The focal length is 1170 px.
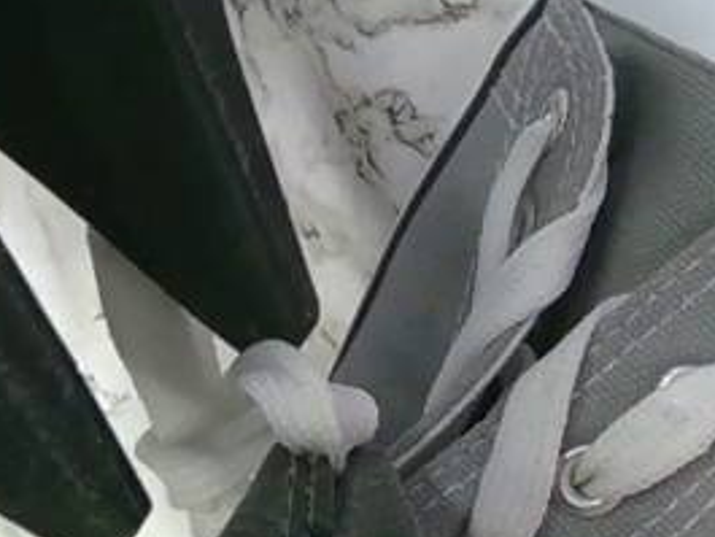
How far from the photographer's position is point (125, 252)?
0.145 meters

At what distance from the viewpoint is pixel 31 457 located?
11.8cm

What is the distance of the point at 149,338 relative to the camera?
0.149m

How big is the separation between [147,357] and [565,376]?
5.3 cm

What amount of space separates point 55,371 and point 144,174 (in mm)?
31

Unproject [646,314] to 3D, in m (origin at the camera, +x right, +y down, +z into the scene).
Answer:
(0.036, 0.006, 0.147)

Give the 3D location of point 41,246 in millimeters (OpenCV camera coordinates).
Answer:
(-70, -5, 262)

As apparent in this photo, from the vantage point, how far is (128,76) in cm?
12.8

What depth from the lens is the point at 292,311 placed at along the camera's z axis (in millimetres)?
139

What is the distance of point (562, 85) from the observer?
16.9 centimetres

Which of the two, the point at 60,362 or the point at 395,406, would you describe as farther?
the point at 395,406

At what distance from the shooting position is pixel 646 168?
156mm

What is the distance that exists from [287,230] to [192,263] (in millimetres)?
12

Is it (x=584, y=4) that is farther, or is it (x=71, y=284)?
(x=71, y=284)

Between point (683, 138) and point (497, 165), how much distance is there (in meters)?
0.034

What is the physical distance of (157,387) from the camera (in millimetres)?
151

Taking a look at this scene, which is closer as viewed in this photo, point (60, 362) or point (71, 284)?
point (60, 362)

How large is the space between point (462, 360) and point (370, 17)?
0.323ft

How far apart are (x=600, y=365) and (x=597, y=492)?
0.052ft

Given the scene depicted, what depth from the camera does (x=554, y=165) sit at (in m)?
0.160

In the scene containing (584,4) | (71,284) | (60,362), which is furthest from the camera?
(71,284)

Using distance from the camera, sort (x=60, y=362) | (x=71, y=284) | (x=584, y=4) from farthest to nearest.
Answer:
(x=71, y=284) → (x=584, y=4) → (x=60, y=362)

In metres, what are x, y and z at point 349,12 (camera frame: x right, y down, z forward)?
(-0.001, -0.051, 0.235)
